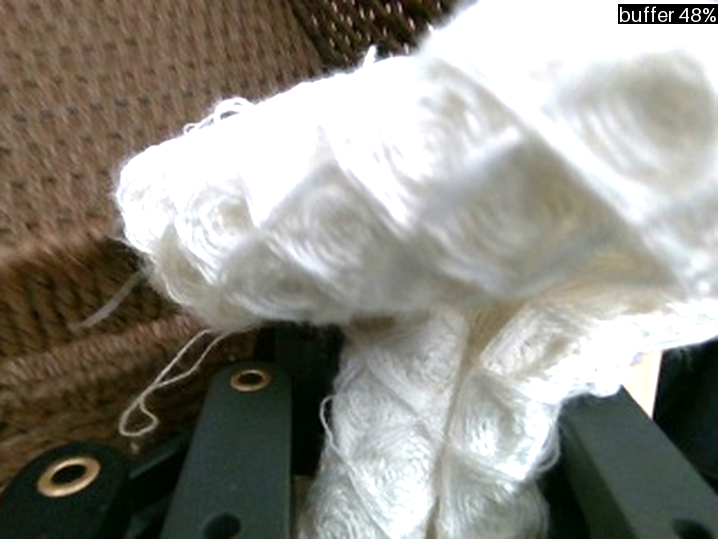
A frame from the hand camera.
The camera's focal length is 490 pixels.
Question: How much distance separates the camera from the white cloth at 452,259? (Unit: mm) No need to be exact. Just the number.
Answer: 54

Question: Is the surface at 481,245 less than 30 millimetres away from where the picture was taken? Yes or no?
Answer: no

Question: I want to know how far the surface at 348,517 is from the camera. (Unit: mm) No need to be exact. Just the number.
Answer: 69

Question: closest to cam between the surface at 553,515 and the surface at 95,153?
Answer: surface at 553,515

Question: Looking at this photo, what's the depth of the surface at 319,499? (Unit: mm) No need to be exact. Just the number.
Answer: 71

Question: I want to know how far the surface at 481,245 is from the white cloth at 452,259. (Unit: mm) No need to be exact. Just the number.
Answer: 3

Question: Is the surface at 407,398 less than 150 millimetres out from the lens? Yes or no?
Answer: yes

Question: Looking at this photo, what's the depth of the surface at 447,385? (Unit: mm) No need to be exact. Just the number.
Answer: 68

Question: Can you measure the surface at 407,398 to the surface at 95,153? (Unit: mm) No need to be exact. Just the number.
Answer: 230

